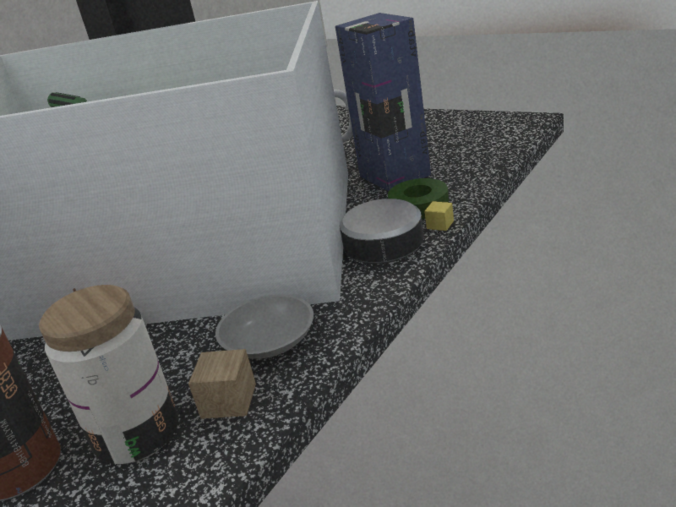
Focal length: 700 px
Input: the depth at the jar at (110, 373)?
Output: about 47.2 cm
Input: Range to point (130, 129)?
Output: about 58.1 cm
Input: Distance of the box at (384, 98) from the lens?
Output: about 79.5 cm
Input: Figure out whether point (476, 482) or the cube at (222, 384) is nearer the camera.
Output: the cube at (222, 384)
Input: Given 40 cm, is the bowl at (265, 325) nearer the camera than that?
Output: no
Input: Could you work out the distance between the cube at (222, 384) and the bowl at (265, 325)?
Output: about 11.7 cm
Input: Of point (378, 166) and point (271, 292), which is a longer way from the camera?
Output: point (378, 166)
Input: How far is point (76, 194) from me, looking through this camera?
Output: about 61.3 cm
